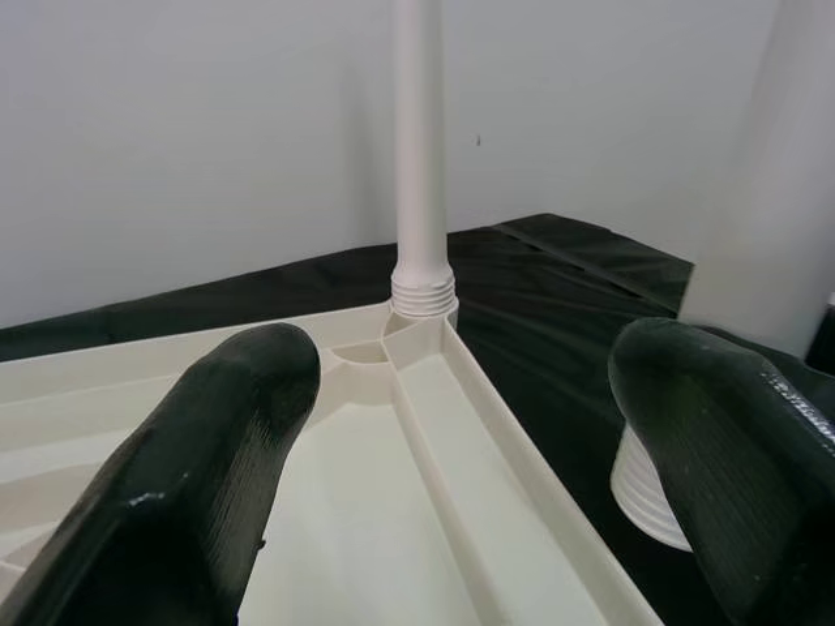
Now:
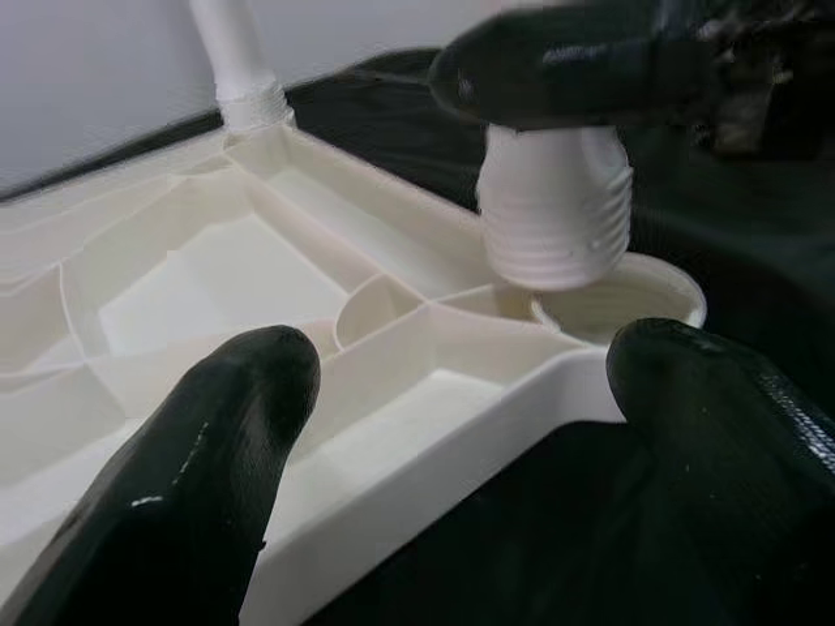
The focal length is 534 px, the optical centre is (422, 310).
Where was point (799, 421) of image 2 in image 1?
on the gripper
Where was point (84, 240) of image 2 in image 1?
hidden
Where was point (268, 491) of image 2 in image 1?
on the gripper
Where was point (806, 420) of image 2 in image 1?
on the gripper
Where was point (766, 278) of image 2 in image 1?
out of view
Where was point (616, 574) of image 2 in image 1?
out of view
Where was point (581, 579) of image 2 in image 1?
out of view
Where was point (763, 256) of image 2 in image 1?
out of view
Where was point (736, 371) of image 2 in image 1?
on the gripper
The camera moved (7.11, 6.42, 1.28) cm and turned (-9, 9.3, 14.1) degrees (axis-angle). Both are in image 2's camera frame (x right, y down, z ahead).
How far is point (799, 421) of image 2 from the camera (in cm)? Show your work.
Same point in image 1: it moves with the camera, so can't triangulate
Estimated depth ~ 6.3 cm
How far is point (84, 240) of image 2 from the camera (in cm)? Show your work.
Same point in image 1: hidden, so can't triangulate
Estimated depth ~ 30.1 cm
